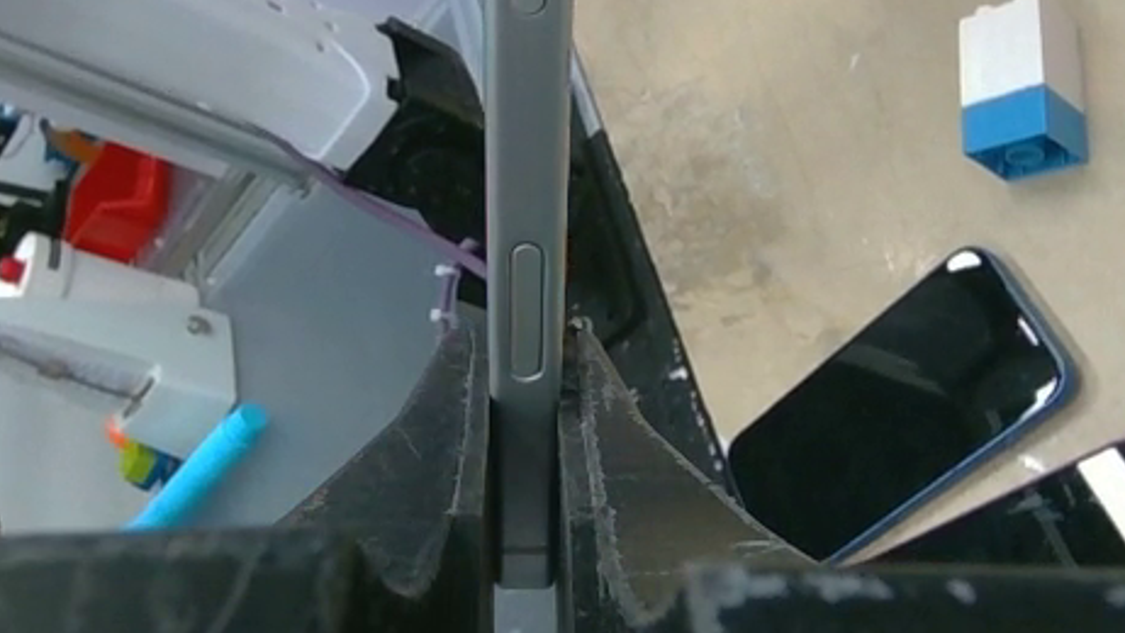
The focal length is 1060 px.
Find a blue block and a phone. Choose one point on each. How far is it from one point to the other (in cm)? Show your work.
Blue block: pixel (1023, 125), depth ≈ 37.2 cm
Phone: pixel (953, 373), depth ≈ 39.3 cm
Gap across the image ≈ 9.2 cm
Depth gap = 39.3 - 37.2 = 2.1 cm
Total distance = √(gap across the image² + depth gap²) = √(9.2² + 2.1²) = 9.4 cm
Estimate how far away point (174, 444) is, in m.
0.879
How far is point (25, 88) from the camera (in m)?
0.779
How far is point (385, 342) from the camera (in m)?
0.726
